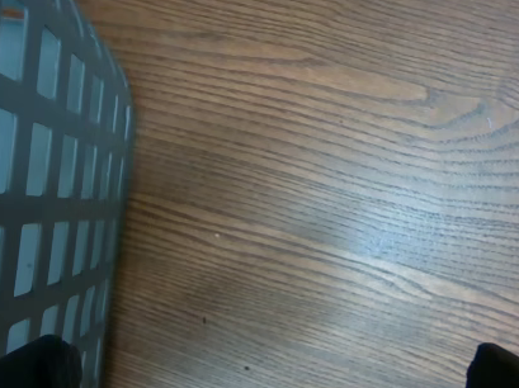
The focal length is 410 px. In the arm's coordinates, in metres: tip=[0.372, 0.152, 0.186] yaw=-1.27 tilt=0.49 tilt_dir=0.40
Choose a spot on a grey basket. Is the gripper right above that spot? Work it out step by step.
Grey basket: pixel (48, 121)
Going straight down, the gripper lands at: (282, 271)
Gap right in the image ≈ -0.087 m
Gap up in the image ≈ 0.071 m
Image right, in the arm's axes = (cos(yaw), sin(yaw)) = (cos(-1.27), sin(-1.27)) = (0.296, -0.955)
Image up, in the arm's axes = (-sin(yaw), cos(yaw)) = (0.955, 0.296)
Move = gap right * image right + gap up * image up = -0.087 * (0.296, -0.955) + 0.071 * (0.955, 0.296) = (0.042, 0.104) m
New position = tip + move = (0.372, 0.152) + (0.042, 0.104) = (0.414, 0.256) m
Distance to move = sqrt(0.042^2 + 0.104^2) = 0.112 m
Lined up (within 0.02 m)? 0.112 >= 0.02, so no
